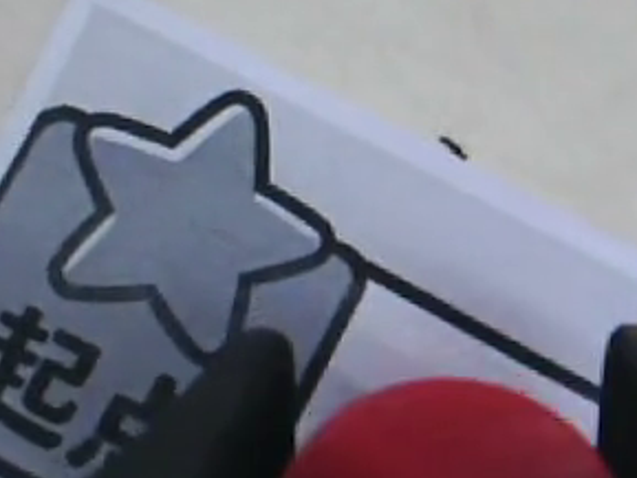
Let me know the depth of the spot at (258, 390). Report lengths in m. 0.102 m
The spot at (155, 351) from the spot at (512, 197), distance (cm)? 5.6 cm
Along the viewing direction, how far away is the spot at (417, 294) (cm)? 15.6 cm
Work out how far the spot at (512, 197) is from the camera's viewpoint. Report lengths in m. 0.157 m
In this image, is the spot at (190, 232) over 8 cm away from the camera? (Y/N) Y
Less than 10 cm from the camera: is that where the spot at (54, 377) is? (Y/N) N
